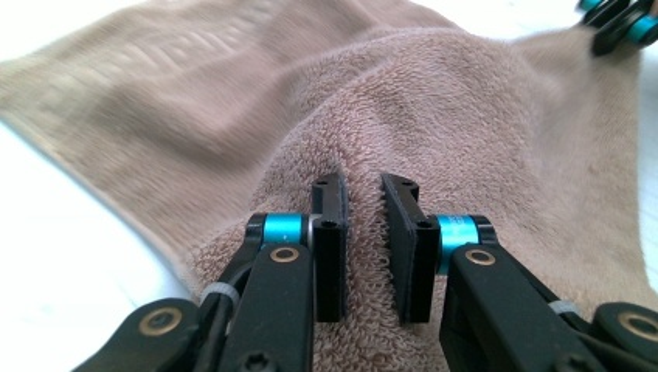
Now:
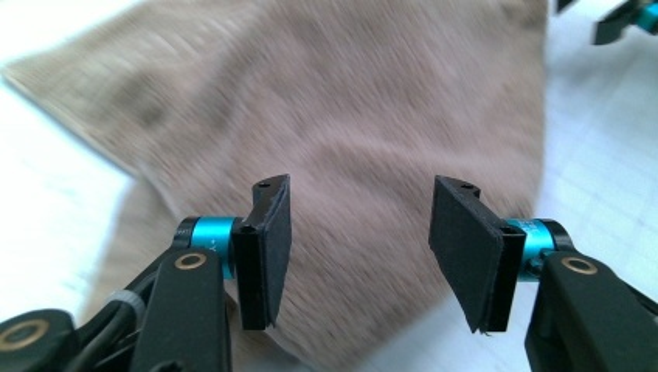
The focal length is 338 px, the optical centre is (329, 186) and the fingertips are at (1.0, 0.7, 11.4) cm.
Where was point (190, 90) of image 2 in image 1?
[170, 107]
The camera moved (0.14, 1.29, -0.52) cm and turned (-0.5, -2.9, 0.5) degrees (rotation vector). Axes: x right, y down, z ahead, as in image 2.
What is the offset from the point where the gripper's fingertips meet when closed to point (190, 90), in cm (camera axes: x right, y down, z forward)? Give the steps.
In image 1: (170, 107)
Lens distortion: small
Corrected for the turn = (170, 107) rotated by (0.5, 2.9, -0.5) degrees = (189, 107)
Parallax in y = 107 - 90 = 17 px
Pixels from centre = 107 - 186 = -79 px
Depth = (focal length · move down - pixels from centre · move ahead) / parallax = (338 · 1.29 - (-79) · (-0.52)) / 17 = (436.02 - 41.08) / 17 = 394.94 / 17 = 23.2 cm
Right of the camera = (x - centre x) · depth / focal length = (190 - 329) · 23.2 / 338 = -9.5 cm
Down from the camera = (y - centre y) · depth / focal length = (90 - 186) · 23.2 / 338 = -6.6 cm
Offset = (right, down, depth) - fingertips = (-9.5, -6.6, 23.2) - (1.0, 0.7, 11.4) = (-10.5, -7.3, 11.8) cm
Would the fingertips close on that exact spot? no
